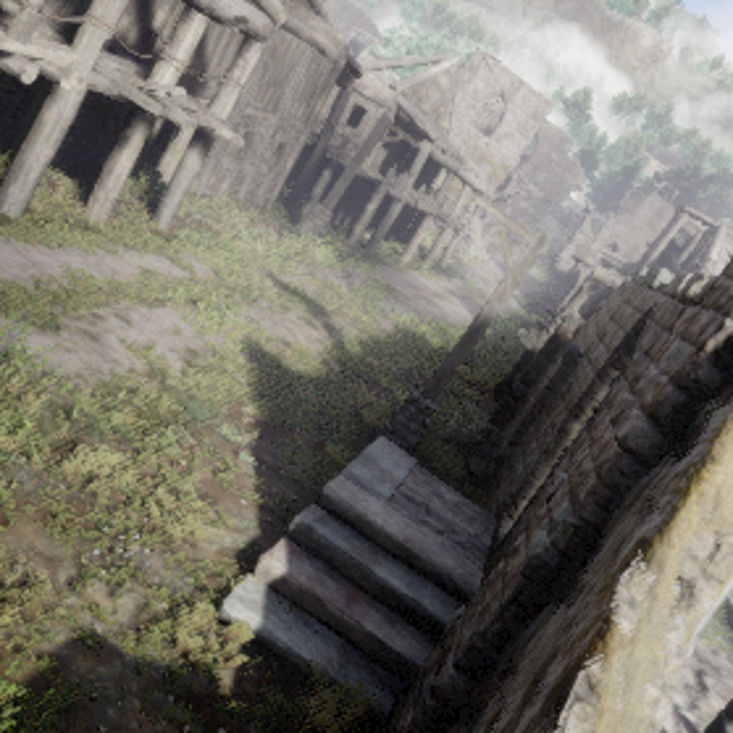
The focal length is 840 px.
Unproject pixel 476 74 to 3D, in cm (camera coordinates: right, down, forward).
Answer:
(720, -1853, 5260)

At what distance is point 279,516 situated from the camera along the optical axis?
11.4 metres

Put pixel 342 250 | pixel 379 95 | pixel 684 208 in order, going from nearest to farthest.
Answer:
pixel 342 250 → pixel 379 95 → pixel 684 208

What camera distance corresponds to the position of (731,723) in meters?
8.62

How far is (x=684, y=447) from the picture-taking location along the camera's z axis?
6.44 meters

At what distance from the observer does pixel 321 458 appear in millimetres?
13505

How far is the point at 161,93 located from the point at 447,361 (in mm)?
7305

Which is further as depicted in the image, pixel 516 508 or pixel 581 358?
pixel 581 358

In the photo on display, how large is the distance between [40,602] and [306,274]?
15813mm

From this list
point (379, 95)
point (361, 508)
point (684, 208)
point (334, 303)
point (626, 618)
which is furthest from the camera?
point (684, 208)

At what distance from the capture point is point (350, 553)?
10312 millimetres

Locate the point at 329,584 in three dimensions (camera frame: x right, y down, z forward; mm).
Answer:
(-325, 2473, 9955)

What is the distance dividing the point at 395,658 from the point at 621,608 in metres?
4.34

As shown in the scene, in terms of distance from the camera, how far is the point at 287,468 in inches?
492

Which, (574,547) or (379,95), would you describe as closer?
(574,547)

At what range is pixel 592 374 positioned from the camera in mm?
13492

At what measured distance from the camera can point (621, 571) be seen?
19.2 ft

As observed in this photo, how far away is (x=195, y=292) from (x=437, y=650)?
30.7 ft

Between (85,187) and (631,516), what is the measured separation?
14658mm

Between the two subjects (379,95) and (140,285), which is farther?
(379,95)

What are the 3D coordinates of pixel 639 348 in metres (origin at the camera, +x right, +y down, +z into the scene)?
(3.71, -0.25, 10.87)

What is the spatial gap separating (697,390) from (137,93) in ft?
38.0

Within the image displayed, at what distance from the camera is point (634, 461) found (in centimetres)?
697
